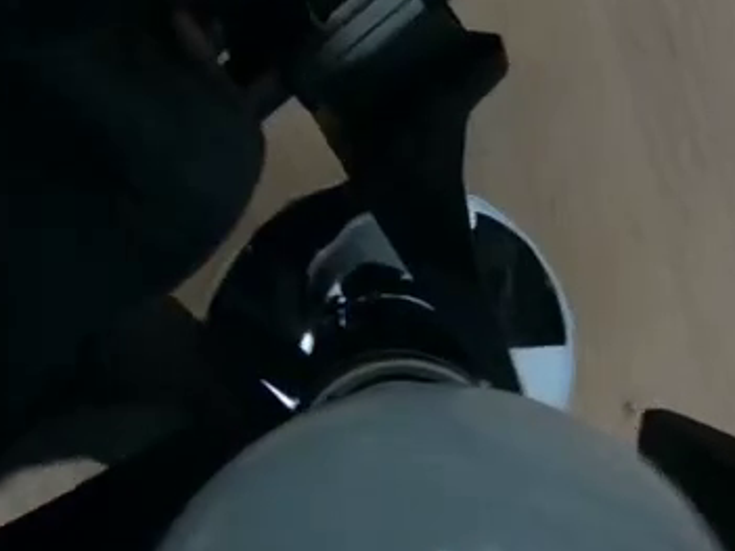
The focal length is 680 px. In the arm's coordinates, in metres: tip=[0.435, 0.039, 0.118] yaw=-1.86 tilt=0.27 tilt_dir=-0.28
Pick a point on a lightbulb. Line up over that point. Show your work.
Lightbulb: at (438, 535)
Spot straight below the gripper: (451, 423)
Error right in the image ≈ -0.006 m
Error up in the image ≈ 0.005 m (as if seen from straight overhead; perspective puts the point's pixel below the landing spot)
Image right, in the arm's axes = (cos(yaw), sin(yaw)) = (cos(-1.86), sin(-1.86)) = (-0.285, -0.958)
Image up, in the arm's axes = (-sin(yaw), cos(yaw)) = (0.958, -0.285)
Move = error right × image right + error up × image up = -0.006 × (-0.285, -0.958) + 0.005 × (0.958, -0.285) = (0.006, 0.004) m
Target = tip + move = (0.435, 0.039) + (0.006, 0.004) = (0.441, 0.043) m
Distance to move = √(0.006² + 0.004²) = 0.007 m
Already lined up (within 0.02 m)? 0.007 < 0.02, so yes
